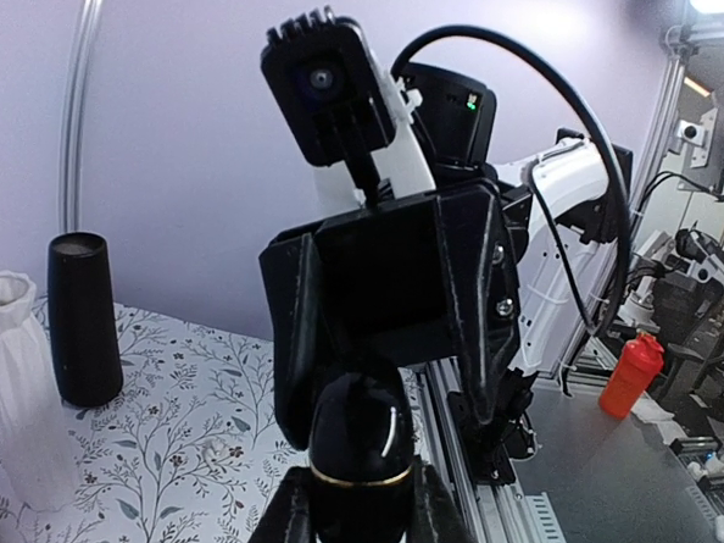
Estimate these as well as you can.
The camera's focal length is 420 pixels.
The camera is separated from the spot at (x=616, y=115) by 0.60 m.
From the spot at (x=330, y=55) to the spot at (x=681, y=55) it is 0.77 m.
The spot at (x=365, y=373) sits 0.09 m from the camera.
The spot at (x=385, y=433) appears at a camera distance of 0.08 m.
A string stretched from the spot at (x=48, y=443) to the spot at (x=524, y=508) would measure 0.55 m.
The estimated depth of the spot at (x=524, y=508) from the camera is 0.46 m.
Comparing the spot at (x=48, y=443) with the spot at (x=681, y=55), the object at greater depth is the spot at (x=681, y=55).
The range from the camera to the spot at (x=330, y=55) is 0.13 m.
